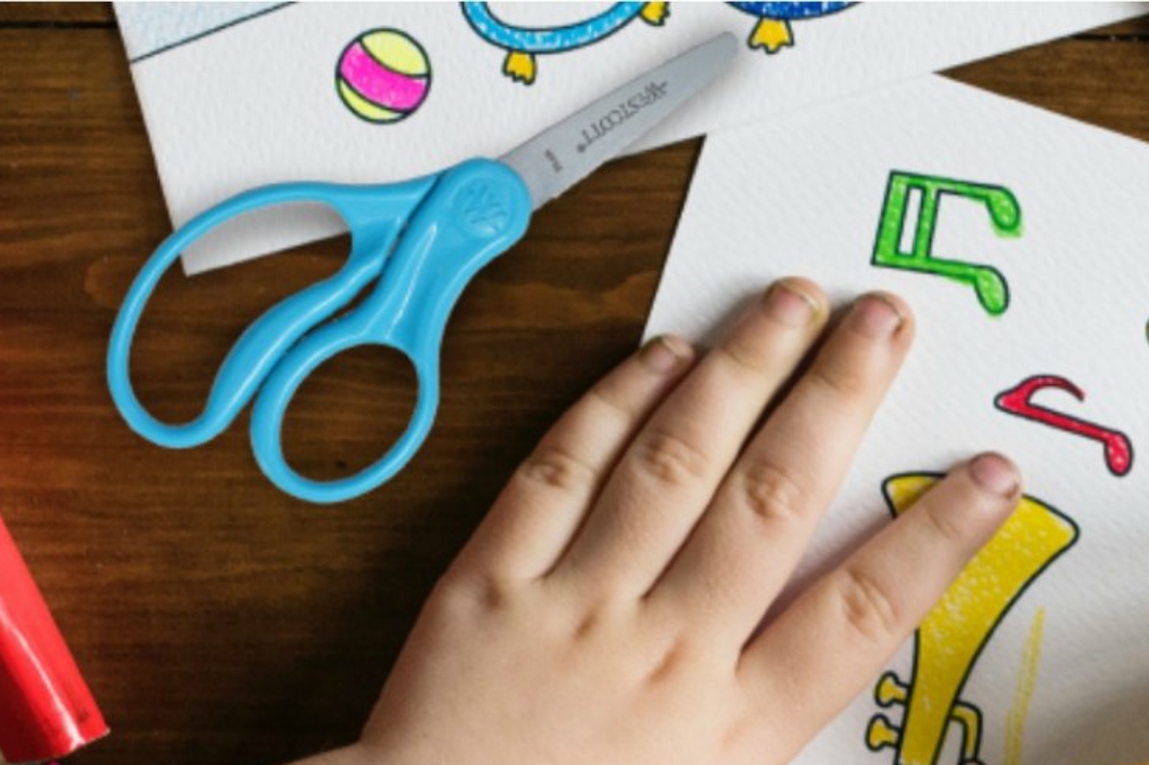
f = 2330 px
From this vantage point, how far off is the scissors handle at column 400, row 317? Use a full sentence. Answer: Relative to the camera, the scissors handle at column 400, row 317 sits at a depth of 0.407 m.
